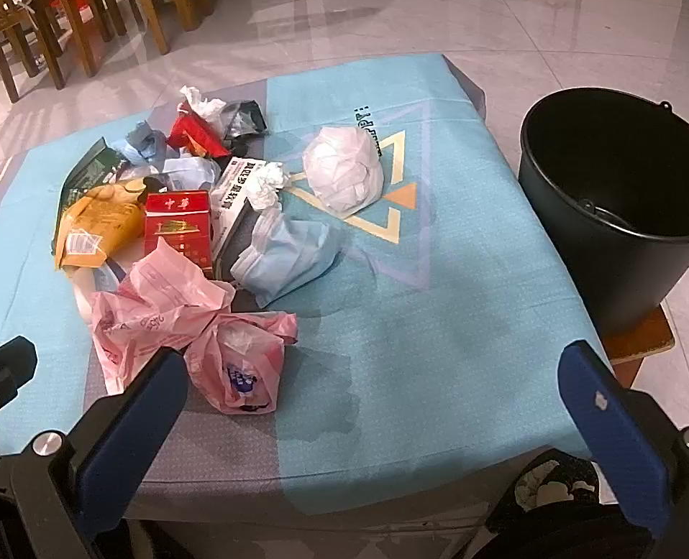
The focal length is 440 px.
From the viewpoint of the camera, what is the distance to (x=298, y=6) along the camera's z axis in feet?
4.87

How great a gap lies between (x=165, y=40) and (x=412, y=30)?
2.979ft

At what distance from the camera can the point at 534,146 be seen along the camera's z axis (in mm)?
395

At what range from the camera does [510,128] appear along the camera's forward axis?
2.953ft

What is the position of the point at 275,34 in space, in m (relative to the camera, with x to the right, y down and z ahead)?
(-0.250, -0.829, 1.341)

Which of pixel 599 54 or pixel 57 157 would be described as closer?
pixel 57 157

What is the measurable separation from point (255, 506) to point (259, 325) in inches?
5.06

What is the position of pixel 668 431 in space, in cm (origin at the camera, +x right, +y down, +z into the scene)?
(6.5, 3.4, 7.0)

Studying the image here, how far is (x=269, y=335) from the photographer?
286mm

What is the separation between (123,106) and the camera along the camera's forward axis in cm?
120.4

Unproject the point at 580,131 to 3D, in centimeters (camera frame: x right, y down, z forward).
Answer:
(25.5, -15.5, 41.3)

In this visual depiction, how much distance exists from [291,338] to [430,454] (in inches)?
4.72

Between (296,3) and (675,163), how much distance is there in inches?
62.91

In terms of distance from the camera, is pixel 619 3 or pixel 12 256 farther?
pixel 619 3

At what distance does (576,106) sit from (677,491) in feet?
1.46

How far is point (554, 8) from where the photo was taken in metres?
1.29

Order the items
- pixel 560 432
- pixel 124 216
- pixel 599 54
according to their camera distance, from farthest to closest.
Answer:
pixel 599 54
pixel 124 216
pixel 560 432

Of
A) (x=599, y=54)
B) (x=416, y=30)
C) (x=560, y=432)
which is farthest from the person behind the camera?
(x=416, y=30)

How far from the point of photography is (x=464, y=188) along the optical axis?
15.15 inches

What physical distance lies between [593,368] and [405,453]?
0.20m

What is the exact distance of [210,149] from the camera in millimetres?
404

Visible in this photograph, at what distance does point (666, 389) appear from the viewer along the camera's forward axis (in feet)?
1.72

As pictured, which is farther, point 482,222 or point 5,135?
point 5,135
